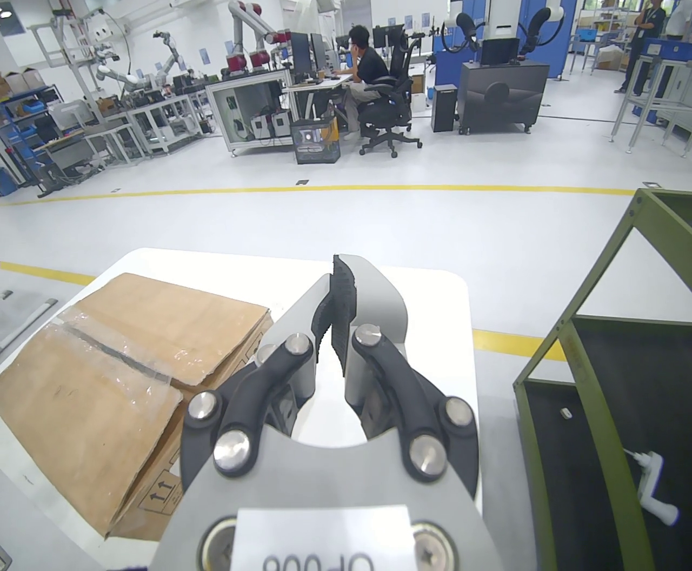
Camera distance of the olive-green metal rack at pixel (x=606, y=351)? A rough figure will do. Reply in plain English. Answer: The olive-green metal rack at pixel (x=606, y=351) lies at roughly 53cm from the camera.
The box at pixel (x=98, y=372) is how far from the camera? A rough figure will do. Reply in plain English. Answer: Measured from the camera, the box at pixel (x=98, y=372) is 28cm away.
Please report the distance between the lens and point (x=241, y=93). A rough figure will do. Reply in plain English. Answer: The photo places point (x=241, y=93) at a depth of 308cm.
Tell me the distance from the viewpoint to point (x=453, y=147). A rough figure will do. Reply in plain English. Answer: Looking through the camera, point (x=453, y=147) is about 264cm away.
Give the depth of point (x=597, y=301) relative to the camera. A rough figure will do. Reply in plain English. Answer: Point (x=597, y=301) sits 111cm from the camera.
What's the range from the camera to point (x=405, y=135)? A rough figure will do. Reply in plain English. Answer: Point (x=405, y=135) appears at a camera distance of 305cm.
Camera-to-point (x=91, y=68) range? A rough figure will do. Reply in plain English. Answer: The distance from the camera to point (x=91, y=68) comes out to 382cm.
